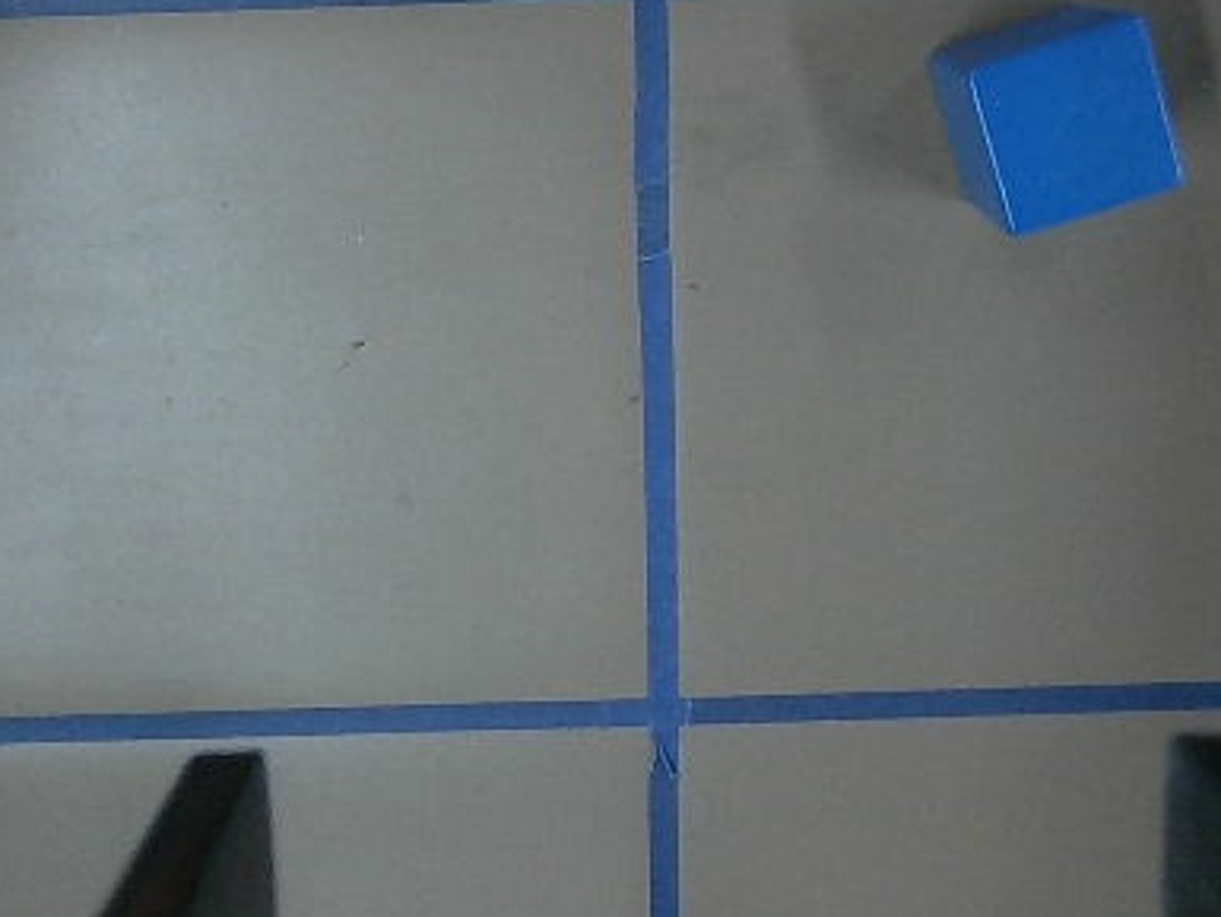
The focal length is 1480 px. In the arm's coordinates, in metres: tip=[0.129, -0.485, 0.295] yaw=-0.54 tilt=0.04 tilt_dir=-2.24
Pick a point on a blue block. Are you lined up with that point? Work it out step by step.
Blue block: pixel (1054, 109)
Spot straight below the gripper: (645, 288)
Offset right in the picture ~ 0.109 m
Offset up in the picture ~ 0.056 m
Picture right, in the arm's axes = (cos(yaw), sin(yaw)) = (cos(-0.54), sin(-0.54)) = (0.858, -0.514)
Picture up, in the arm's axes = (-sin(yaw), cos(yaw)) = (0.514, 0.858)
Move = offset right * picture right + offset up * picture up = 0.109 * (0.858, -0.514) + 0.056 * (0.514, 0.858) = (0.122, -0.008) m
New position = tip + move = (0.129, -0.485) + (0.122, -0.008) = (0.251, -0.493) m
Length of the move = sqrt(0.122**2 + (-0.008)**2) = 0.122 m
Lined up (within 0.02 m)? 0.122 >= 0.02, so no
